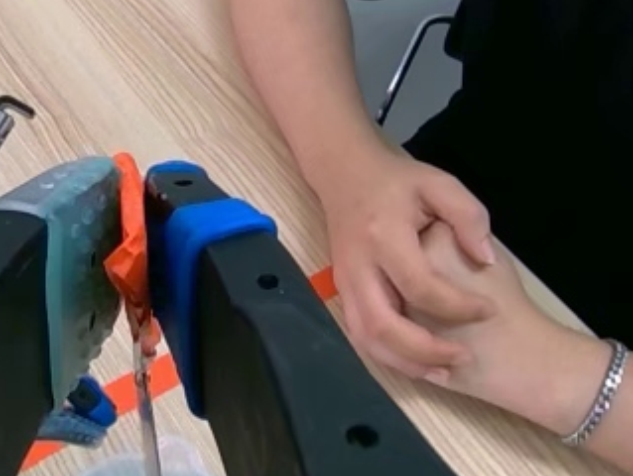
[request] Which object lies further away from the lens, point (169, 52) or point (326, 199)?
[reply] point (169, 52)
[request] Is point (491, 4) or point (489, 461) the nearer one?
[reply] point (489, 461)
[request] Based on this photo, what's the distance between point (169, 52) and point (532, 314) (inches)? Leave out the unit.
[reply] 13.2
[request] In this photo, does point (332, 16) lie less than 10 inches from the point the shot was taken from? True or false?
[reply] false
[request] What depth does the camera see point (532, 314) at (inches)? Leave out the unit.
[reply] 18.3
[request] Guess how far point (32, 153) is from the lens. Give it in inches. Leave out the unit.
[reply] 20.3
